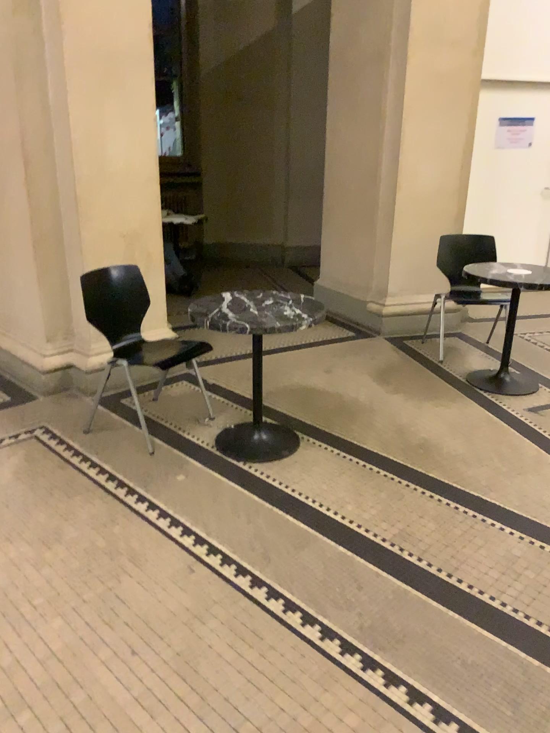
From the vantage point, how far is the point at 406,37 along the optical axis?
425 centimetres

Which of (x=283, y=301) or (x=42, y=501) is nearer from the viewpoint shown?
(x=42, y=501)

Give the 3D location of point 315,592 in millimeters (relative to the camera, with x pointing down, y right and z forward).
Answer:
(791, 139, 2055)

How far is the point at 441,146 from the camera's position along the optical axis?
4660 millimetres

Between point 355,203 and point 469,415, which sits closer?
point 469,415

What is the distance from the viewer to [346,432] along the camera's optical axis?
3.20 metres

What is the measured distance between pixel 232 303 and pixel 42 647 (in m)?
1.59

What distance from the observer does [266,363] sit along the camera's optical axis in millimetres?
4082

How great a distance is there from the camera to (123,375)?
3.72 metres

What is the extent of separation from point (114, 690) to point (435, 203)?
4.15 metres

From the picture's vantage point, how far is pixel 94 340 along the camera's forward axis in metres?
3.73

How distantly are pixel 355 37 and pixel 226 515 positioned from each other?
3857 mm

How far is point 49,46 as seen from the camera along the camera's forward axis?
3.20 meters

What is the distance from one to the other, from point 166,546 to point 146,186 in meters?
2.24

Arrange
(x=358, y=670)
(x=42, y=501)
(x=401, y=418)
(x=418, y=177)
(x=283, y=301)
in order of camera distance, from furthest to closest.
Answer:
(x=418, y=177), (x=401, y=418), (x=283, y=301), (x=42, y=501), (x=358, y=670)

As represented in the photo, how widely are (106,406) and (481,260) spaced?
287cm

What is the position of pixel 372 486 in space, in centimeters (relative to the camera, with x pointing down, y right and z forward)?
(57, 44, 269)

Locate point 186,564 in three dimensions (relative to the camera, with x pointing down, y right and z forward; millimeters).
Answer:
(739, -315, 2189)

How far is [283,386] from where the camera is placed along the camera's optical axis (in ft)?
12.3

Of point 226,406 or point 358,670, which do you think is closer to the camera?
point 358,670

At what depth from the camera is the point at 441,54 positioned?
4.36 metres

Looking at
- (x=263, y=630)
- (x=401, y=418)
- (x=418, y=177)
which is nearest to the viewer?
(x=263, y=630)

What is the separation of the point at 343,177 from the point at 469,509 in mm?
3212
